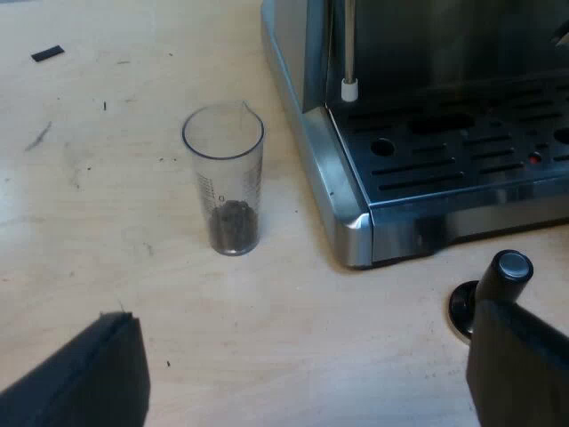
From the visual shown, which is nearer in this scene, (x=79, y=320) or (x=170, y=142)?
(x=79, y=320)

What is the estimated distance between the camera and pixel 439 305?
0.398 metres

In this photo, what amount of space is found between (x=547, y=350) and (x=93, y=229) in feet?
1.307

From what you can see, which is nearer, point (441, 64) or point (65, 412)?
point (65, 412)

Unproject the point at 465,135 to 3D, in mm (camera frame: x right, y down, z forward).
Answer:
(138, -72, 429)

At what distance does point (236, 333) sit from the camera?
1.251 feet

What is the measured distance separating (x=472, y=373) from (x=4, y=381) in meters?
0.337

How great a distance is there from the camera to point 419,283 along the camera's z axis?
409mm

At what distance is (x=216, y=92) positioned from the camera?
0.540 metres

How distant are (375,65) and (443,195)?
119 millimetres

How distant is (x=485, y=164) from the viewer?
409 millimetres

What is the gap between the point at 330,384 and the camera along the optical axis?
36.0 centimetres

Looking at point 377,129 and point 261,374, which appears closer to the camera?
point 261,374

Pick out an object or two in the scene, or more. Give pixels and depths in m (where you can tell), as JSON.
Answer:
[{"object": "glass", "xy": [224, 178]}, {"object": "machine", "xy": [444, 178], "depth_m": 0.402}]

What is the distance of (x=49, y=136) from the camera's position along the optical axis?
1.632 ft

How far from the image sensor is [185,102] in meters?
0.531

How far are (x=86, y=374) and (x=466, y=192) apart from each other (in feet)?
1.137

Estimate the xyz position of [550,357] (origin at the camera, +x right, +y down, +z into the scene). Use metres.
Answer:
(0.042, 0.021, 0.089)
